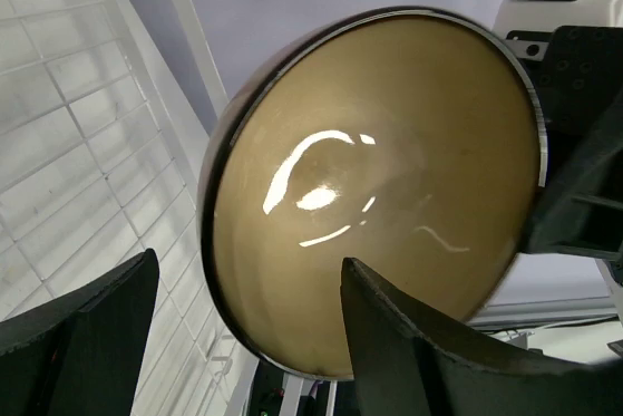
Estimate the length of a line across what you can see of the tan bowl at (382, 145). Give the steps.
Actual size ≈ 12.4 cm
Opposite edges: (205, 268), (536, 103)
Size in pixels = √((536 − 205)² + (268 − 103)²) = 370 px
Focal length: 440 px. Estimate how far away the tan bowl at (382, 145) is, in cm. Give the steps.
Distance from the camera = focal length × actual size / size in pixels = 440 × 12.4 / 370 = 14.7 cm
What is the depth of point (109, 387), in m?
0.11
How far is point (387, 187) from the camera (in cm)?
17.1
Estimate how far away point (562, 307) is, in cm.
71.2
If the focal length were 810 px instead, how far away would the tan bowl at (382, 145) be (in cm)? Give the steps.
Distance from the camera = focal length × actual size / size in pixels = 810 × 12.4 / 370 = 27.1 cm
